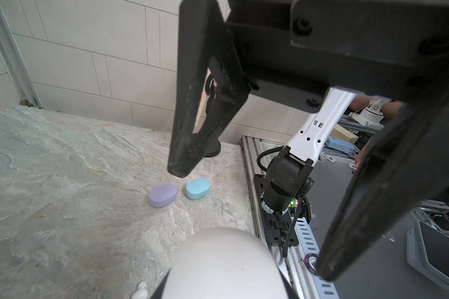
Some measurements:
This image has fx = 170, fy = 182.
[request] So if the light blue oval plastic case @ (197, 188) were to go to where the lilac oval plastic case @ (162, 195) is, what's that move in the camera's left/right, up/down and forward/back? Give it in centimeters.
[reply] 7.0 cm to the left, 0.8 cm down, 3.4 cm back
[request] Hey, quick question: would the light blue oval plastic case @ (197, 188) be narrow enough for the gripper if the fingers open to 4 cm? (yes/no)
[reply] no
